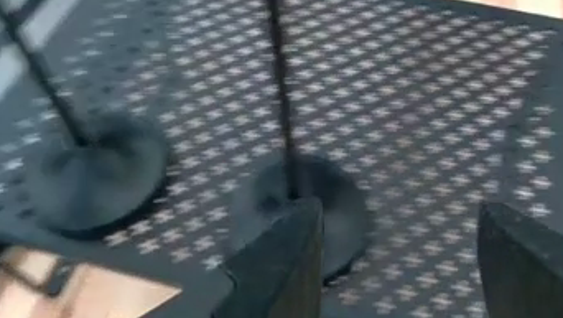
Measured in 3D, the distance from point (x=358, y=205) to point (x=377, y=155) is 3.3 centimetres.
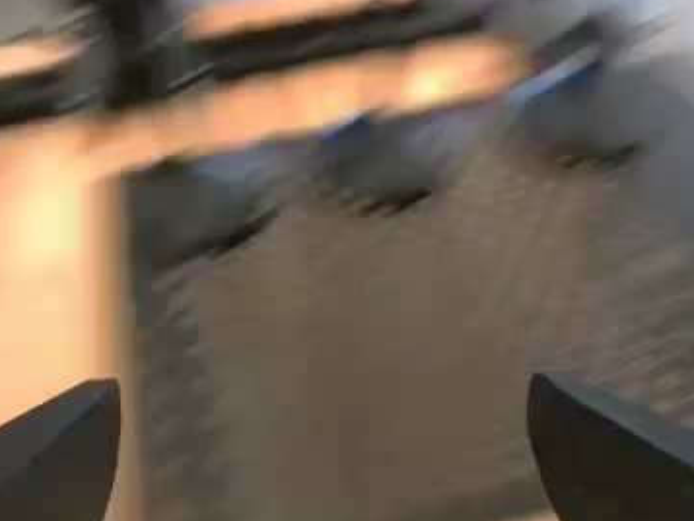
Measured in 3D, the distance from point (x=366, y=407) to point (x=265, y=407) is 3.5 centimetres.
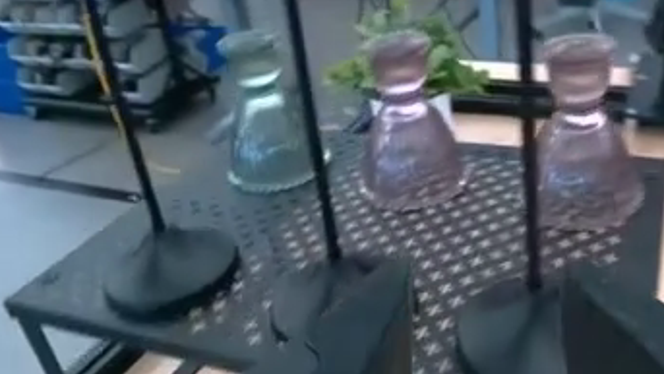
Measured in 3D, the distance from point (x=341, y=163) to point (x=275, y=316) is 15.7 centimetres.
